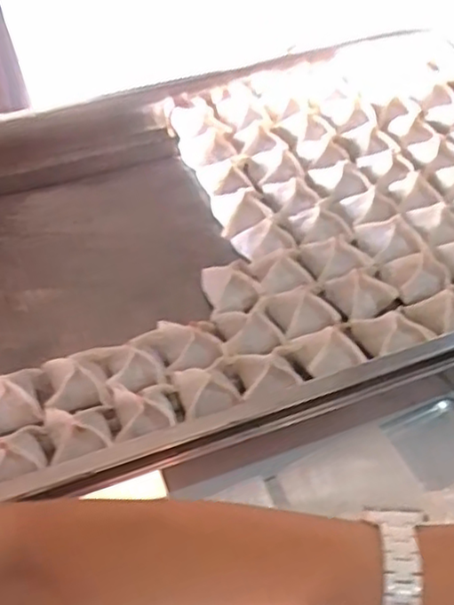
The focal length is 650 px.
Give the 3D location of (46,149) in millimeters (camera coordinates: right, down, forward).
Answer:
(-167, -136, 646)

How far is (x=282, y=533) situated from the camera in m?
0.280

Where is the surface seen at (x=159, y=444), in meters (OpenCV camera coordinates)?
(-0.041, 0.087, 0.384)

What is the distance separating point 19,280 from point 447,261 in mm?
351

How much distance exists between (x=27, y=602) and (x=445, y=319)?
1.137 ft

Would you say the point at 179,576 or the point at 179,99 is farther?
the point at 179,99

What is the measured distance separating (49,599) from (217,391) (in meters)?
0.193

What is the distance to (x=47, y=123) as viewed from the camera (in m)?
0.642

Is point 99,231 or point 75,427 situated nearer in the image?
point 75,427

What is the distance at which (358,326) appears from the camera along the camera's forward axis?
47.6 centimetres

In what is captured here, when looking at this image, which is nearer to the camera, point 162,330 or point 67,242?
point 162,330

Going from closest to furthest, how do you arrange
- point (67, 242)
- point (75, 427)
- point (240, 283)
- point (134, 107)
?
point (75, 427), point (240, 283), point (67, 242), point (134, 107)

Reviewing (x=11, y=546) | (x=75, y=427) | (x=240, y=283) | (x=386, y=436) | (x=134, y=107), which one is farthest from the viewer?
(x=134, y=107)

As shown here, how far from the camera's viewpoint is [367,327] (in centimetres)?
47.0

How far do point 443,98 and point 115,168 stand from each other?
0.323 metres

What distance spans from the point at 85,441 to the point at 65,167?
0.321m

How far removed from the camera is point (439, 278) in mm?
506

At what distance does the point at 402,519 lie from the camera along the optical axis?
0.922 feet

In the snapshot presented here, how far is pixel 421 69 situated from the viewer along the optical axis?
732 millimetres

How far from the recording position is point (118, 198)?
624 millimetres

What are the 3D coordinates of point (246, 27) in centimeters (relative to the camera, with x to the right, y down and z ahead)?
(4.3, -56.9, 152.9)

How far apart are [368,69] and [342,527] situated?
0.569 meters

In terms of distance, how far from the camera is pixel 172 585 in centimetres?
27.9
